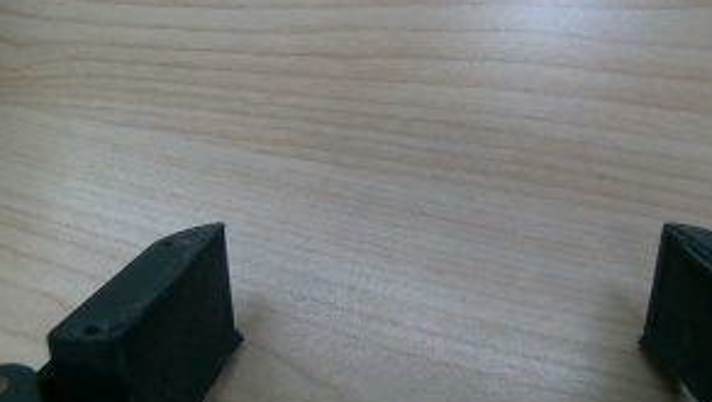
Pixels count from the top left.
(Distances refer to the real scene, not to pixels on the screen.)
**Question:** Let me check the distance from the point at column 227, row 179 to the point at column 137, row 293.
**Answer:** 5.7 cm

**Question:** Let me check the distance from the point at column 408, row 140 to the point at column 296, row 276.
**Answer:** 4.2 cm

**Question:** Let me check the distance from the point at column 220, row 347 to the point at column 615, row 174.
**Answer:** 9.2 cm

